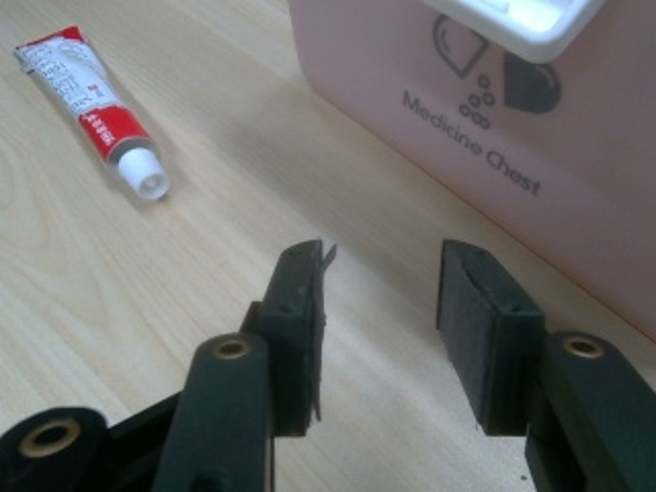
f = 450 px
Prompt: Estimate depth: the surface at (480, 411).
[A] 0.8 inches
[B] 5.7 inches
[C] 1.6 inches
[D] 3.0 inches
Response: [D] 3.0 inches

Prompt: Which of the two, the surface at (609, 80) or the surface at (206, 111), is further from the camera?
[A] the surface at (206, 111)
[B] the surface at (609, 80)
Response: [A] the surface at (206, 111)

Prompt: From the camera, how far is the surface at (177, 269)?
[A] 4.7 inches
[B] 3.4 inches
[C] 6.6 inches
Response: [C] 6.6 inches

Prompt: The surface at (240, 58) — depth?
[A] 55.8 inches
[B] 16.3 inches
[C] 30.2 inches
[D] 8.8 inches
Response: [D] 8.8 inches

Prompt: What's the z-distance of the surface at (534, 99) from the camera?
[A] 4.5 inches
[B] 6.7 inches
Response: [A] 4.5 inches

